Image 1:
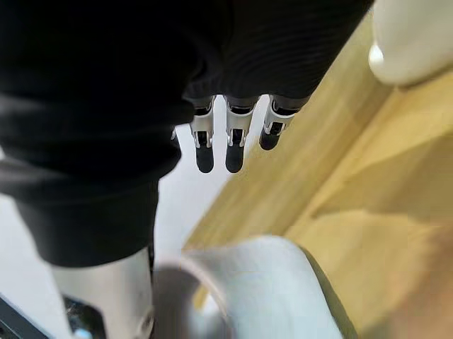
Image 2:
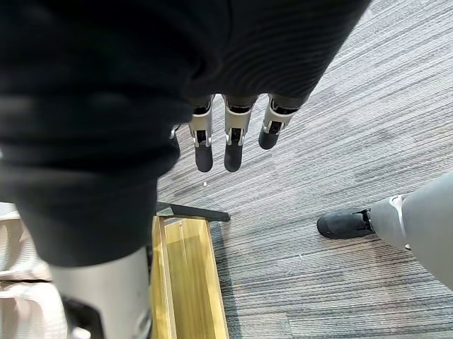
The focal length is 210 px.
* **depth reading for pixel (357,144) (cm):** 47
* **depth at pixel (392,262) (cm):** 41
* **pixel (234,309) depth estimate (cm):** 53
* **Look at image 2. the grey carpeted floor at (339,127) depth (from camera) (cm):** 50
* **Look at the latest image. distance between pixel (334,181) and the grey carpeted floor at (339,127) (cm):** 13
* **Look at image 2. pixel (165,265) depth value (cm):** 37
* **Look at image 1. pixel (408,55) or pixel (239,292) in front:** pixel (239,292)
